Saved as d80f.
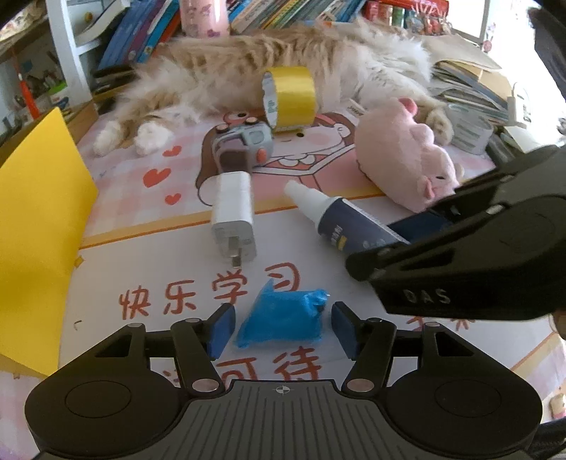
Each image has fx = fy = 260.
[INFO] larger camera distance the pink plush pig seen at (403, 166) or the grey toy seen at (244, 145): The grey toy.
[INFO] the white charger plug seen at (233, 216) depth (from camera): 15.9 cm.
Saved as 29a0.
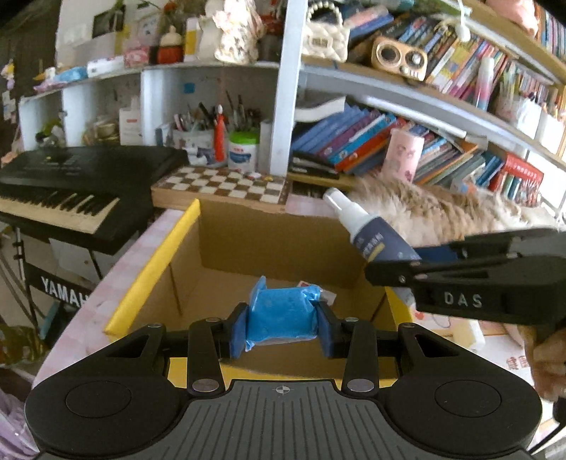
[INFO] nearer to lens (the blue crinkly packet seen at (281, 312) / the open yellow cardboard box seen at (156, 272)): The blue crinkly packet.
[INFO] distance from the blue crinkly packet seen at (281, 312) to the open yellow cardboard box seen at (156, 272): 14.9 cm.
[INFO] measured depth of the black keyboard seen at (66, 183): 50.9 cm.
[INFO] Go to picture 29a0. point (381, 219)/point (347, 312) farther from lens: Point (347, 312).
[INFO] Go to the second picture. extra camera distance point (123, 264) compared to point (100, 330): 10.3 cm.
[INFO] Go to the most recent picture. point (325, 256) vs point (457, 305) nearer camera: Point (457, 305).
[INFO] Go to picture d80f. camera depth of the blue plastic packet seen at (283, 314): 13.6 cm.
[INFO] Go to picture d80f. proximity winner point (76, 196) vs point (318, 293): Point (318, 293).
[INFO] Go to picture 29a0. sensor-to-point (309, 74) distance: 69.1 cm.
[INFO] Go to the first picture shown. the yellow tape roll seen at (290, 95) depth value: 24.0 cm.
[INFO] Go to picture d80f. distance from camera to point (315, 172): 25.0 cm.
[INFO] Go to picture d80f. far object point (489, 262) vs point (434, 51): Point (434, 51).
